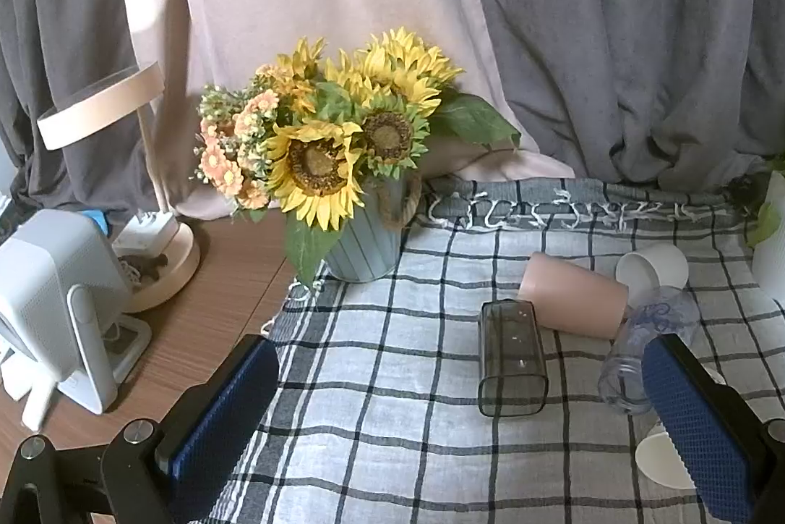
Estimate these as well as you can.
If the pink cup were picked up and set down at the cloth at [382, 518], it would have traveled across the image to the left.
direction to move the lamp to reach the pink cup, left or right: right
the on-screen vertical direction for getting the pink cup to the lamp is up
